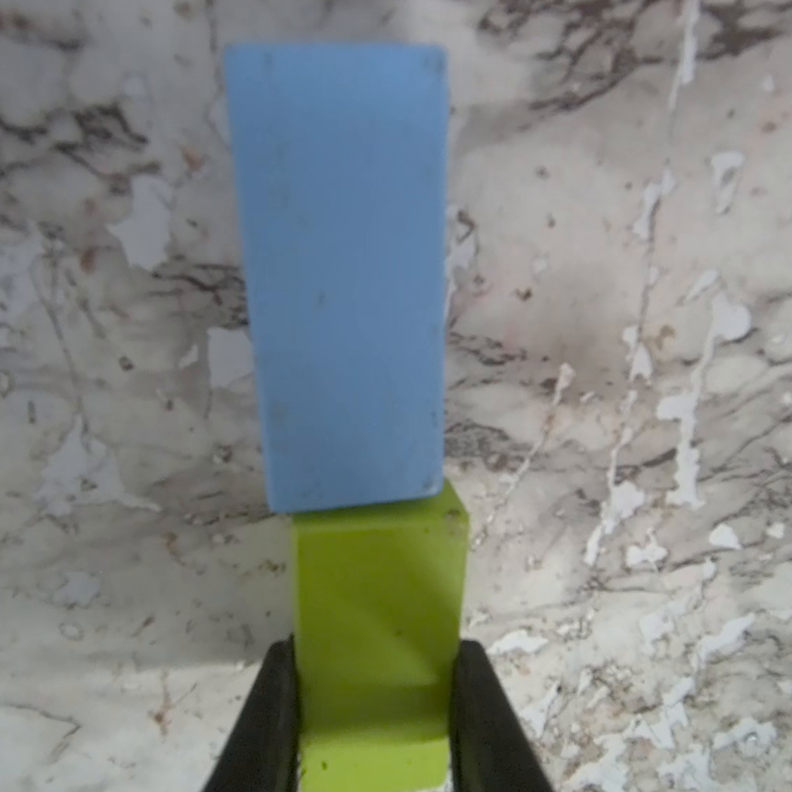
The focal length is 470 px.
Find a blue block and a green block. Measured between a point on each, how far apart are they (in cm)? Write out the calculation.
Blue block: at (332, 398), depth ≈ 7.1 cm
Green block: at (380, 559), depth ≈ 7.5 cm
Offset across the image ≈ 2.5 cm
Depth offset = 7.5 - 7.1 = 0.4 cm
Straight-line distance = √(offset across the image² + depth offset²) = √(2.5² + 0.4²) = 2.5 cm
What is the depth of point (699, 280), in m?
0.09
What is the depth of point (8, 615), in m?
0.09
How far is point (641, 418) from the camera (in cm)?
9.8
